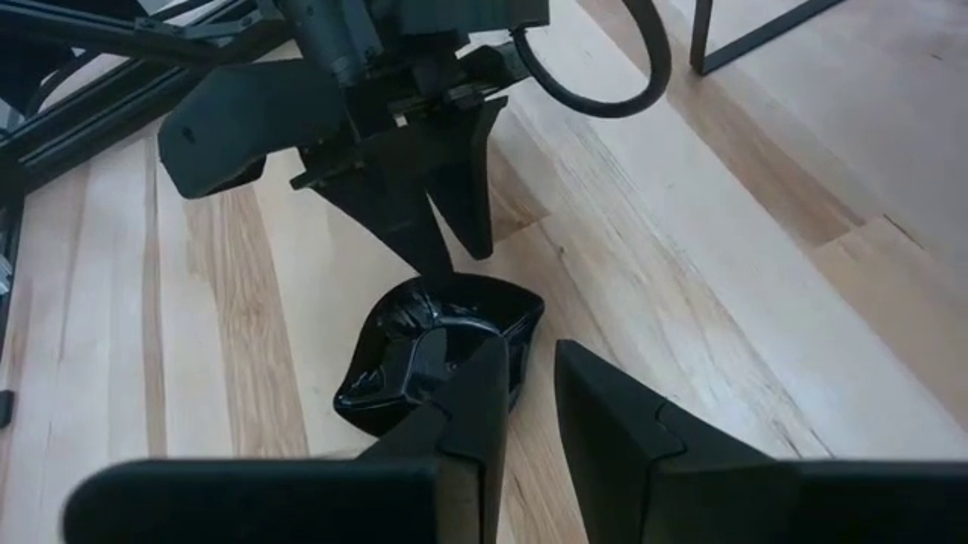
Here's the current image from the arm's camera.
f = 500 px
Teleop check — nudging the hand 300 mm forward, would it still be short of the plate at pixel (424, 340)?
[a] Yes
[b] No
b

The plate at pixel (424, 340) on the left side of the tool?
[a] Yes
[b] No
a

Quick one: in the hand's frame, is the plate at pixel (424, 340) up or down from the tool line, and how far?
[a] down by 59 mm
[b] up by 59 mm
a

